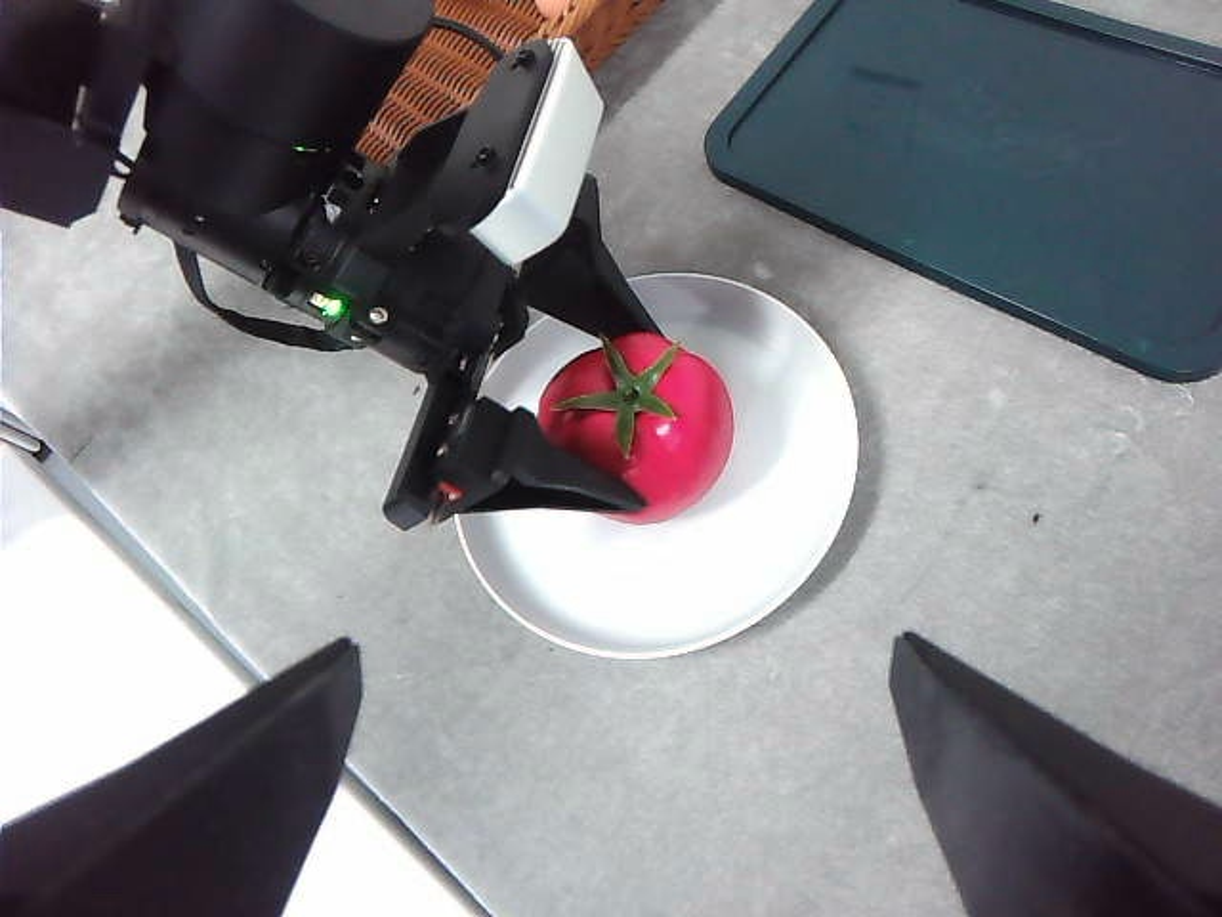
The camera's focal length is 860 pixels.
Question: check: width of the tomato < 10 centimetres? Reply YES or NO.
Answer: YES

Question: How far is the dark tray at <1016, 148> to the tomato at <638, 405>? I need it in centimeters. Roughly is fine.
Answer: 23 centimetres

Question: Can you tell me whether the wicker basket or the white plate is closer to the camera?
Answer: The white plate

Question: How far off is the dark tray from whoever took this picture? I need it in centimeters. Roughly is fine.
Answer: 41 centimetres

